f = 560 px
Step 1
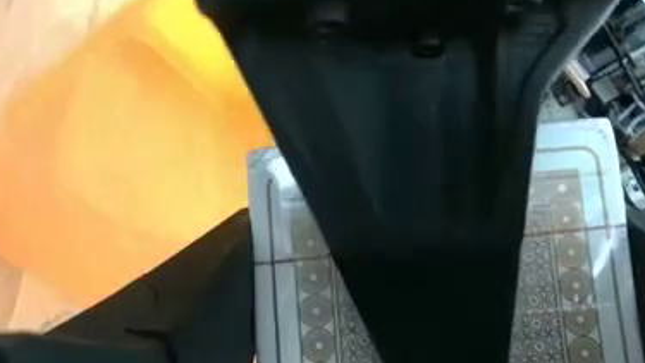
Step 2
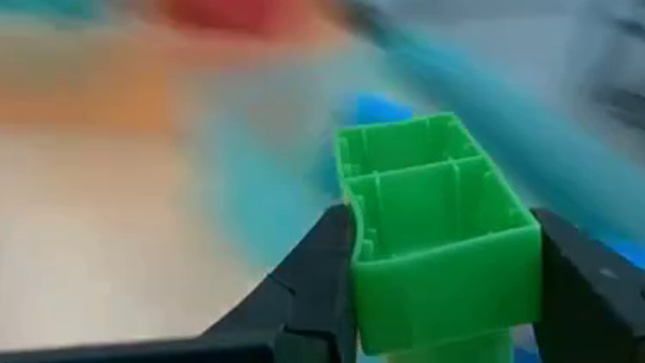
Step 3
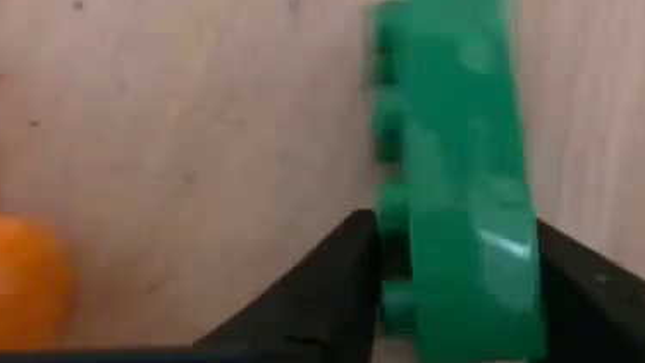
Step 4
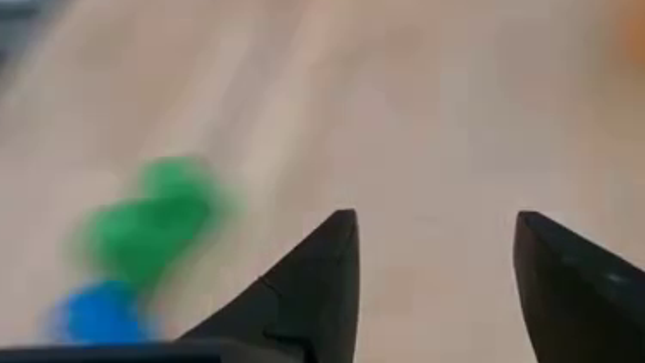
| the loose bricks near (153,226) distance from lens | 10.6 inches |
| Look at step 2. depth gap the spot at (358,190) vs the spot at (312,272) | 1.3 inches |
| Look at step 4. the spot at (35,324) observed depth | 10.8 inches |
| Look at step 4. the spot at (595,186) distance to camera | 10.4 inches |
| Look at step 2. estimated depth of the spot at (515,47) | 83.9 inches |
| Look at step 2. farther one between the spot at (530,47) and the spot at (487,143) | The spot at (530,47) |
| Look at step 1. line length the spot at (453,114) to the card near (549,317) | 1.3 inches |
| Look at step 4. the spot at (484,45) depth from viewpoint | 13.0 inches |
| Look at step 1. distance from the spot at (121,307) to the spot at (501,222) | 2.1 inches |
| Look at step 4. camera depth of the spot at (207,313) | 10.3 inches |
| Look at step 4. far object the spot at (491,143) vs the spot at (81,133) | The spot at (81,133) |
